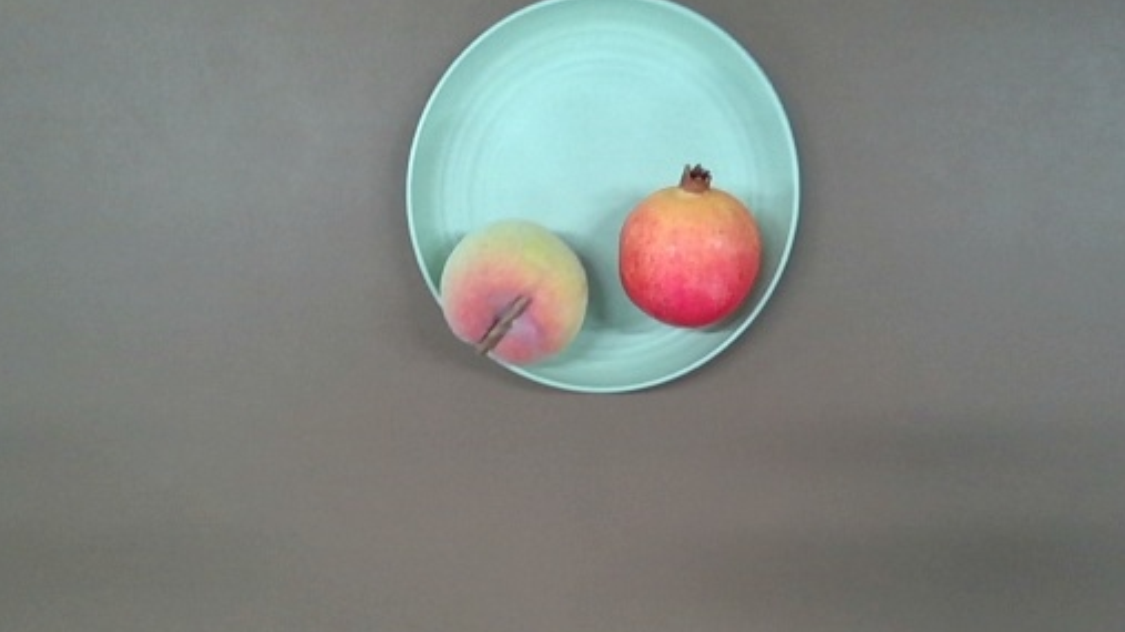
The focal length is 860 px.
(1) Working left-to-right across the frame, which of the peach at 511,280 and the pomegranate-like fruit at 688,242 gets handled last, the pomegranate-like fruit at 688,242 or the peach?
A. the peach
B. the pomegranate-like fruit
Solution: B
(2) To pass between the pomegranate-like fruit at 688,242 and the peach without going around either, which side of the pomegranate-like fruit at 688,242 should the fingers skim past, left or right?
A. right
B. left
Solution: B
